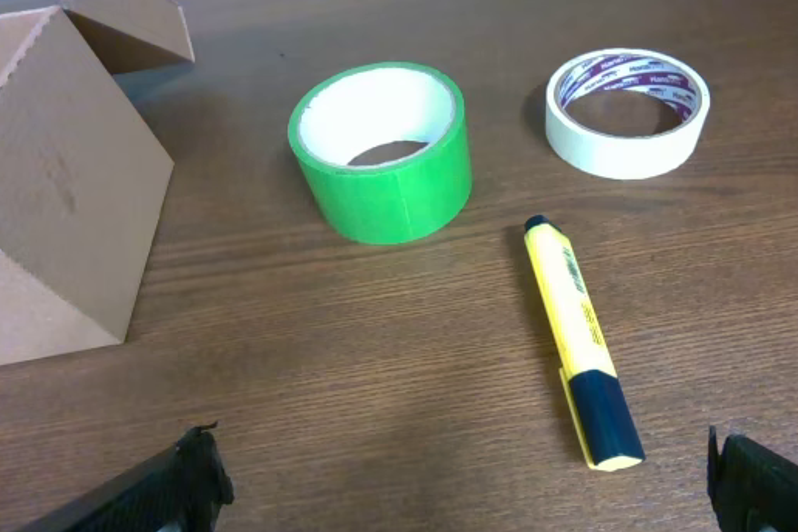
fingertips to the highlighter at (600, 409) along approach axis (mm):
74
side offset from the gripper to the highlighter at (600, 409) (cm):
5 to the right
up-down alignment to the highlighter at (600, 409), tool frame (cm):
5 down
